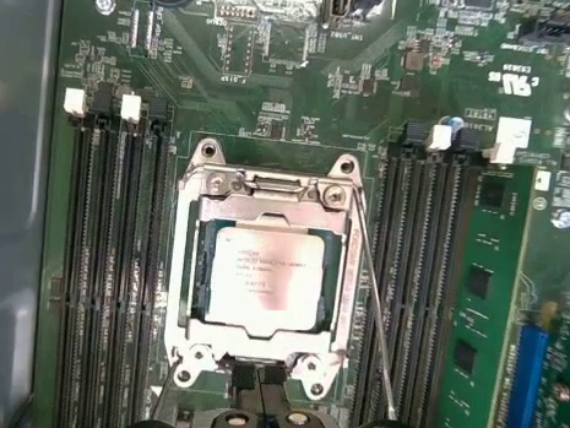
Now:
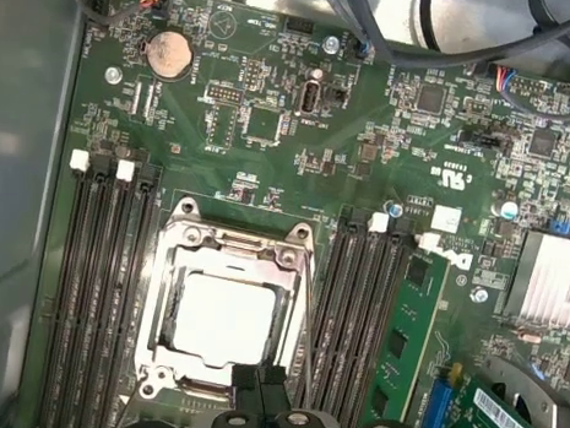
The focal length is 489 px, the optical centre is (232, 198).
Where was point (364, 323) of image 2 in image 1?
[432, 266]
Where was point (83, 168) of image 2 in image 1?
[81, 112]
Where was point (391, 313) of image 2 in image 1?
[464, 250]
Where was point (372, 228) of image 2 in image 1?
[432, 145]
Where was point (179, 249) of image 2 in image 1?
[204, 201]
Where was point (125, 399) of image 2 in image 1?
[158, 390]
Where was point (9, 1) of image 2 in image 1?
out of view
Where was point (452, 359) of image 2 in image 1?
[540, 300]
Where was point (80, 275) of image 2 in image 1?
[89, 246]
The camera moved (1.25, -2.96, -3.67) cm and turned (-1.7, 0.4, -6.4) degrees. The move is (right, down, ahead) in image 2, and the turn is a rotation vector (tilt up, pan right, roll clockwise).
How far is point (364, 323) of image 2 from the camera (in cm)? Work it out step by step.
Same point in image 1: (432, 266)
Lens distortion: small
Corrected for the turn = (432, 266) rotated by (1.7, -0.4, 6.4) degrees = (419, 273)
Shift in x = 419 - 364 = 55 px
Pixels from centre = 419 - 232 = 187 px
Depth = (focal length · move right - pixels from centre · move ahead) / shift = (489 · 1.25 - 187 · (-3.67)) / 55 = (611.25 - (-686.29)) / 55 = 1297.54 / 55 = 23.6 cm
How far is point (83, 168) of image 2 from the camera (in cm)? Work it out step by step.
Same point in image 1: (81, 112)
Lens distortion: small
Corrected for the turn = (81, 112) rotated by (1.7, -0.4, 6.4) degrees = (88, 80)
Shift in y = 80 - 168 = -88 px
Pixels from centre = 80 - 198 = -118 px
Depth = (focal length · move down - pixels from centre · move ahead) / shift = (489 · (-2.96) - (-118) · (-3.67)) / (-88) = (-1447.44 - 433.06) / (-88) = -1880.5 / (-88) = 21.4 cm
